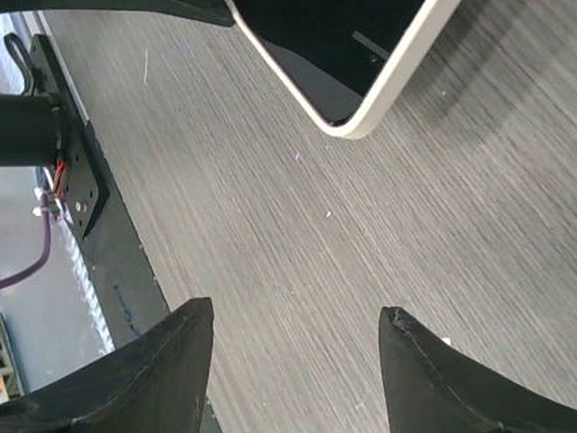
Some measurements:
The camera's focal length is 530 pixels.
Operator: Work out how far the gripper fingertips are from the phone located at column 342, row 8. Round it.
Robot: 10 centimetres.
